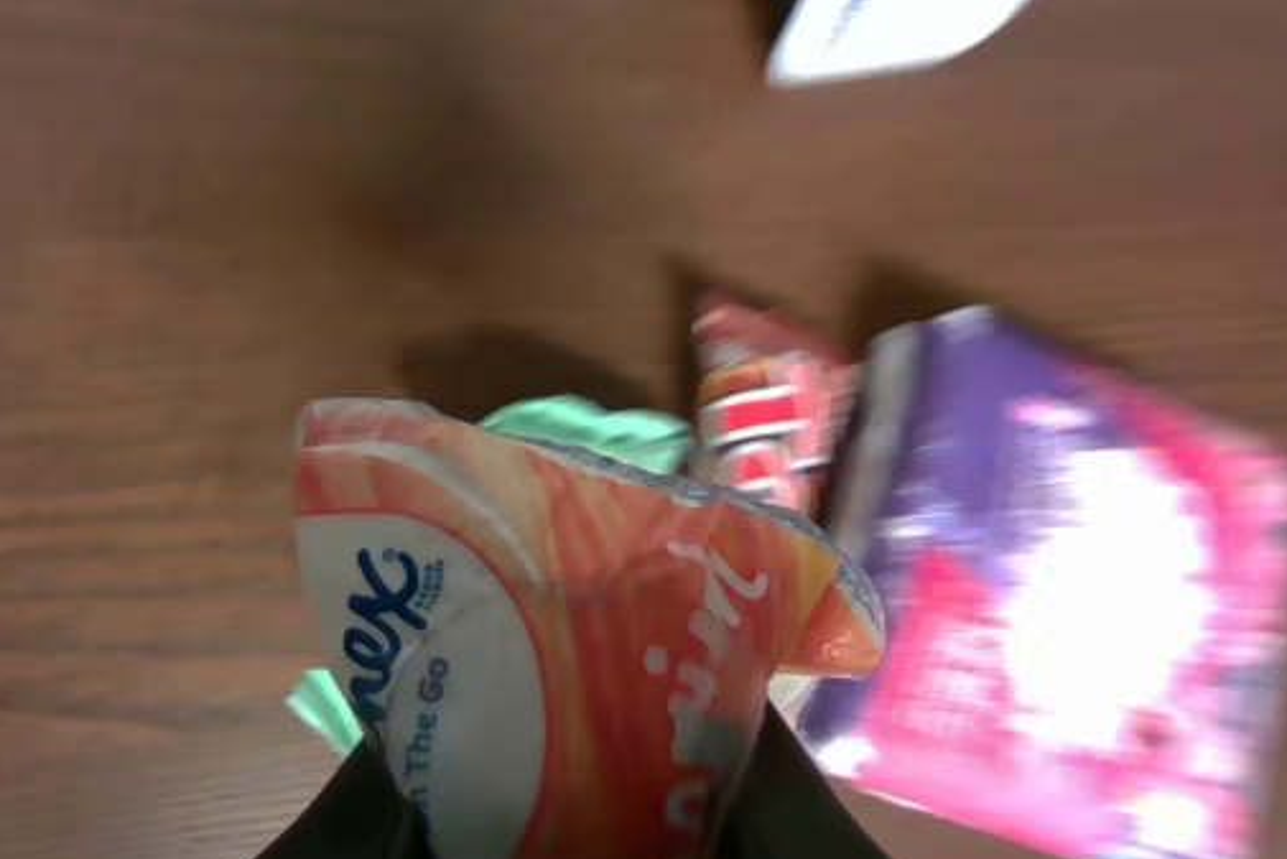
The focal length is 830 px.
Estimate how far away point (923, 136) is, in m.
0.29
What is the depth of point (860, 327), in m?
0.28
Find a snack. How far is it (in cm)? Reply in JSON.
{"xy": [1071, 521], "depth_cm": 21.7}
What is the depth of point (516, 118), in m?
0.27
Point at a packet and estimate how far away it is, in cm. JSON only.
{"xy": [561, 597], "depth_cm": 7.0}
